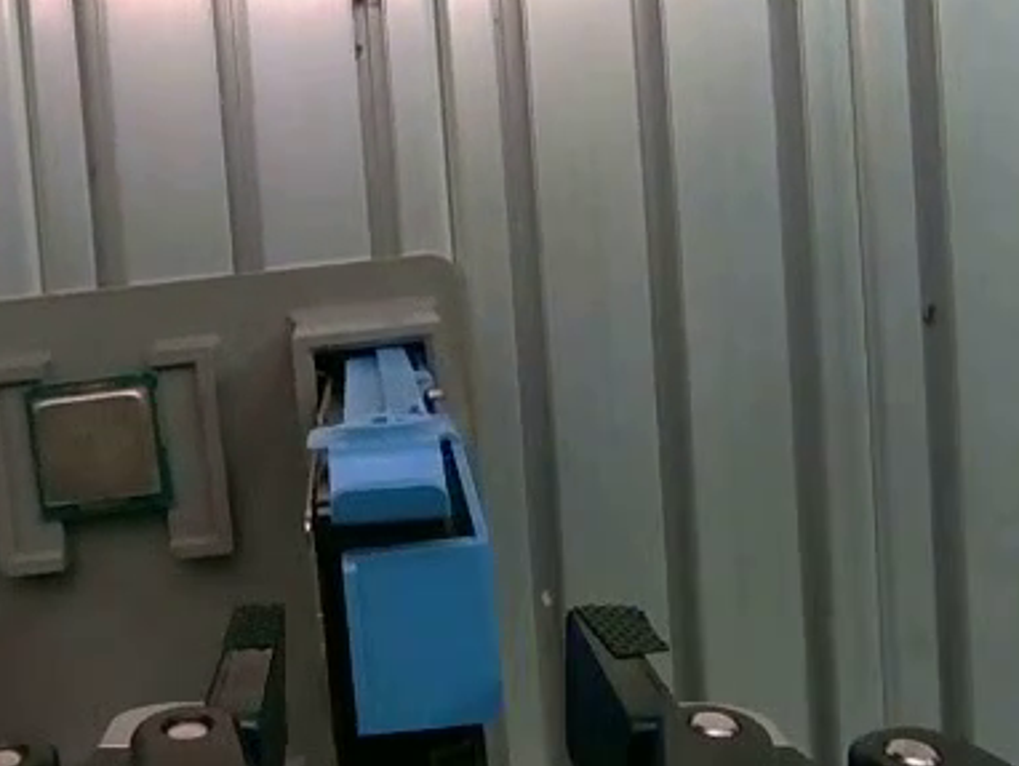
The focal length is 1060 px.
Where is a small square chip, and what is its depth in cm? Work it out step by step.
Location: (100, 447)
Opposite edges: (90, 382), (106, 512)
Apparent span = √((106 - 90)² + (512 - 382)²) = 131 px
True span ≈ 3.6 cm
Distance from the camera = focal length · true span / apparent span = 1060 · 3.6 / 131 = 29.1 cm
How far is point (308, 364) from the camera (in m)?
0.263
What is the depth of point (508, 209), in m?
0.309
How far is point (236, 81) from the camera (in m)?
0.309
